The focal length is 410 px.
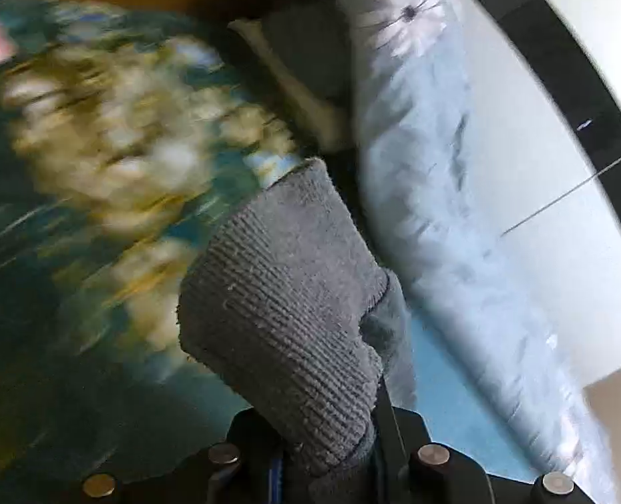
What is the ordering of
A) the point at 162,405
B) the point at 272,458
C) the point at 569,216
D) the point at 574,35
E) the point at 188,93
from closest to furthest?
the point at 272,458 → the point at 162,405 → the point at 188,93 → the point at 574,35 → the point at 569,216

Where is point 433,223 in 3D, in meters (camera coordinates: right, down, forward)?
(0.169, -0.039, 0.551)

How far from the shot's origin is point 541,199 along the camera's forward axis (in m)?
1.49

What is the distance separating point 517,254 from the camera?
1.59 metres

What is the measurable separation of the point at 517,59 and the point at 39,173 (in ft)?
5.40

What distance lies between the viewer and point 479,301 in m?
0.61

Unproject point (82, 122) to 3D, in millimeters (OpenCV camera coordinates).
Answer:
(-176, -101, 274)

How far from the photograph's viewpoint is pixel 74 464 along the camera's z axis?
15.9 centimetres

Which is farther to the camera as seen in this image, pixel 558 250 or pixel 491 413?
pixel 558 250

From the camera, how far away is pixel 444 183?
0.59m

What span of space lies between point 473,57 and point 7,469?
67.34 inches

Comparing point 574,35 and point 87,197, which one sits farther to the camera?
point 574,35

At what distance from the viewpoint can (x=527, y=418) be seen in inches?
22.50

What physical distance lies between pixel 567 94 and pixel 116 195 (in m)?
1.67

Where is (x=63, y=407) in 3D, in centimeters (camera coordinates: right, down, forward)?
(-12.6, 7.8, 17.3)

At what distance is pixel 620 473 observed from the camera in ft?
6.04

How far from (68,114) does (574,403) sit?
1.33 m

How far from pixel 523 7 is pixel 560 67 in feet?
0.91

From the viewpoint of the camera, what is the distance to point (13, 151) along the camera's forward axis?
0.21 metres

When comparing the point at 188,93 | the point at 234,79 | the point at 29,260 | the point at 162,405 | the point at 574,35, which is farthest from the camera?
the point at 574,35

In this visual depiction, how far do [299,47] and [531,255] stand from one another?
56.71 inches

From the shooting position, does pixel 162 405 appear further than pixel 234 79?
No

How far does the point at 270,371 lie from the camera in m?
0.08
